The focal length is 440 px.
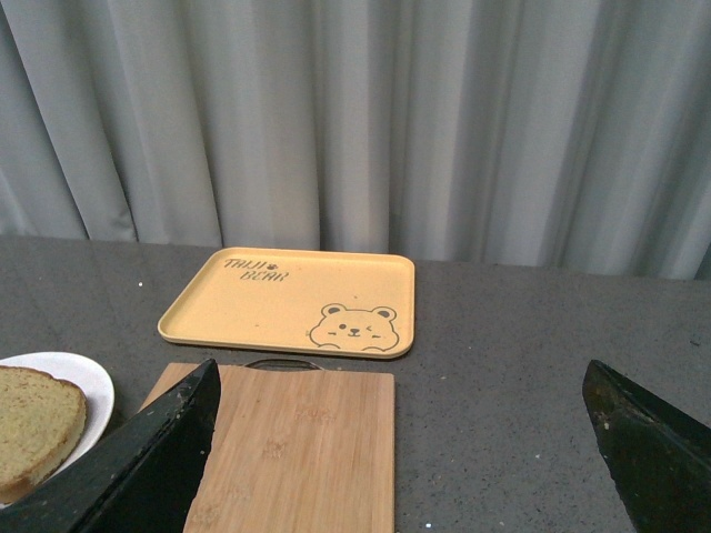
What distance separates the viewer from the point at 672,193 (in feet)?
2.09

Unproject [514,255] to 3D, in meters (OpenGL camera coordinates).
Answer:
(0.255, 0.026, -0.710)

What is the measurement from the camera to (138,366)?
19.62 inches

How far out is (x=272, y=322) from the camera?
0.57m

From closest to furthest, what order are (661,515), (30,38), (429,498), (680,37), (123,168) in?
(661,515) → (429,498) → (680,37) → (30,38) → (123,168)

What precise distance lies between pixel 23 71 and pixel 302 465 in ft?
2.17

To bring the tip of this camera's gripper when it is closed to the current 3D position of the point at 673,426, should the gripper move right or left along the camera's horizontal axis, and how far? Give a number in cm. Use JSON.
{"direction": "right", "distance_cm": 4.7}

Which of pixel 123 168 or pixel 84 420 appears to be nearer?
pixel 84 420

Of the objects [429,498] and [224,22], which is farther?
[224,22]

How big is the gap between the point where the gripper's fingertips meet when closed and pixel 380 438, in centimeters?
31.2

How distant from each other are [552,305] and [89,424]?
555 mm

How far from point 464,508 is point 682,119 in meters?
0.56

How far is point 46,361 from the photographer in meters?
0.46

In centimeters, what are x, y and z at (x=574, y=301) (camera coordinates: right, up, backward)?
(30.3, -4.1, -60.9)

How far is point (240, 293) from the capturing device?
62.6cm

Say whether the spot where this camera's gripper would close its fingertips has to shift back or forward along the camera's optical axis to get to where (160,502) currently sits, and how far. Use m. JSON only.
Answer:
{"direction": "back", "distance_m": 0.025}

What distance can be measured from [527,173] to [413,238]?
19.9 centimetres

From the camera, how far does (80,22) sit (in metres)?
0.59

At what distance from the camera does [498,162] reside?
26.26 inches

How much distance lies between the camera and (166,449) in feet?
0.25

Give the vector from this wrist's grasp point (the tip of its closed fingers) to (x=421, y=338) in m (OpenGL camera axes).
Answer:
(0.072, -0.058, -0.439)

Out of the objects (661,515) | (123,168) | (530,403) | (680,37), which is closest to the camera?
(661,515)

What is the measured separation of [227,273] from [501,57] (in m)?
0.49

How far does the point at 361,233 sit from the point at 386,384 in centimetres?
31.4

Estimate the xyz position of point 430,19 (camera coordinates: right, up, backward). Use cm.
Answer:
(9.5, 32.3, -56.1)

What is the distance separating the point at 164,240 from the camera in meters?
0.75

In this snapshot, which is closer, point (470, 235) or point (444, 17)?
point (444, 17)
